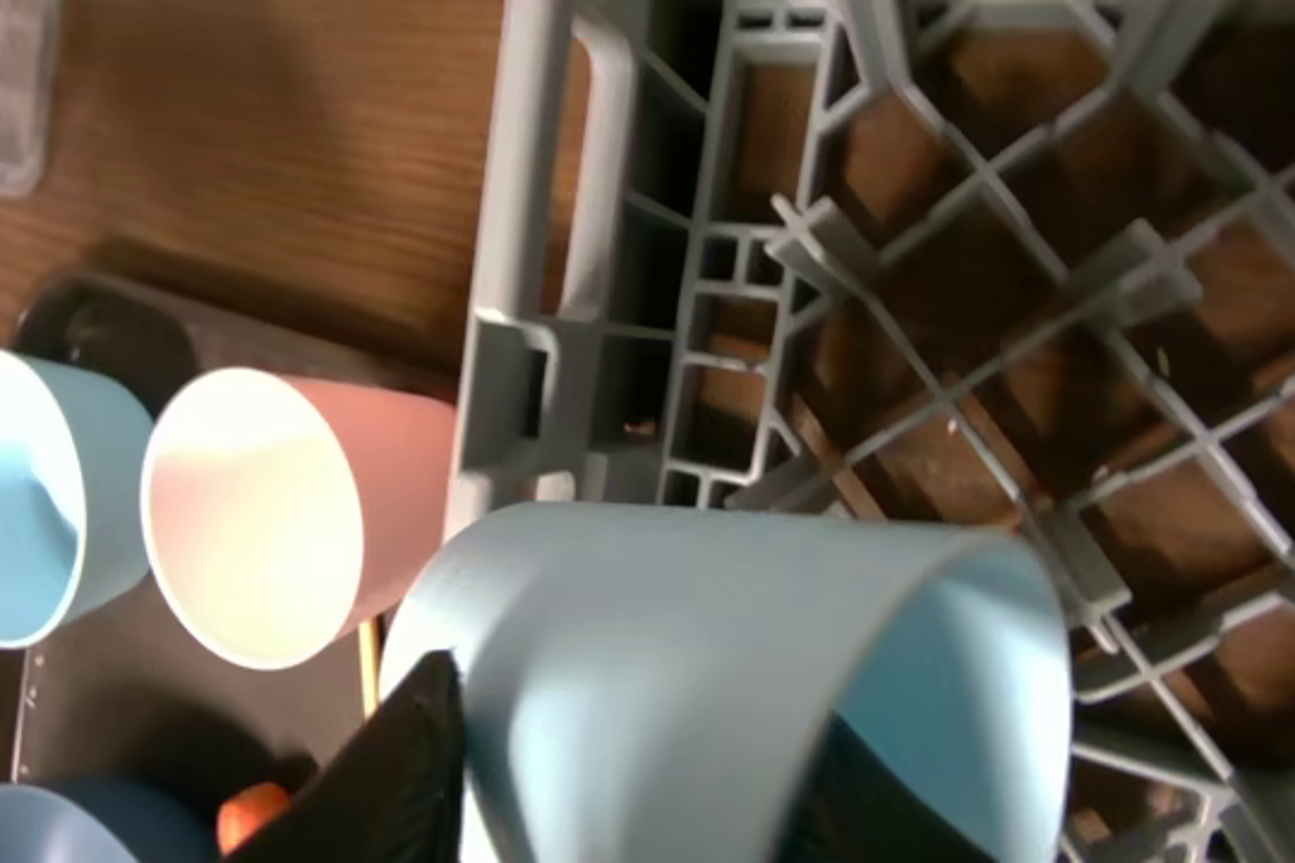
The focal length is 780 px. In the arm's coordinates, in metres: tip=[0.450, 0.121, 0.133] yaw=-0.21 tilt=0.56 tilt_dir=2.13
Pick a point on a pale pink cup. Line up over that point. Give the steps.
Pale pink cup: pixel (298, 463)
Going straight down, the gripper lands at: (607, 713)
Offset right in the image ≈ -0.144 m
Offset up in the image ≈ 0.018 m
Image right, in the arm's axes = (cos(yaw), sin(yaw)) = (cos(-0.21), sin(-0.21)) = (0.978, -0.208)
Image up, in the arm's axes = (-sin(yaw), cos(yaw)) = (0.208, 0.978)
Move = offset right × image right + offset up × image up = -0.144 × (0.978, -0.208) + 0.018 × (0.208, 0.978) = (-0.137, 0.048) m
Goal = tip + move = (0.450, 0.121) + (-0.137, 0.048) = (0.313, 0.169) m
Distance to move = √((-0.137)² + 0.048²) = 0.145 m
Lined up to begin with (within 0.02 m)? 0.145 ≥ 0.02, so no
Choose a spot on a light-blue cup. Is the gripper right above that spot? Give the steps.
Light-blue cup: pixel (27, 435)
Going straight down, the gripper lands at: (607, 713)
Offset right in the image ≈ -0.344 m
Offset up in the image ≈ 0.021 m
Image right, in the arm's axes = (cos(yaw), sin(yaw)) = (cos(-0.21), sin(-0.21)) = (0.978, -0.208)
Image up, in the arm's axes = (-sin(yaw), cos(yaw)) = (0.208, 0.978)
Move = offset right × image right + offset up × image up = -0.344 × (0.978, -0.208) + 0.021 × (0.208, 0.978) = (-0.332, 0.092) m
Goal = tip + move = (0.450, 0.121) + (-0.332, 0.092) = (0.118, 0.213) m
Distance to move = √((-0.332)² + 0.092²) = 0.345 m
Lined up (within 0.02 m)? 0.345 ≥ 0.02, so no
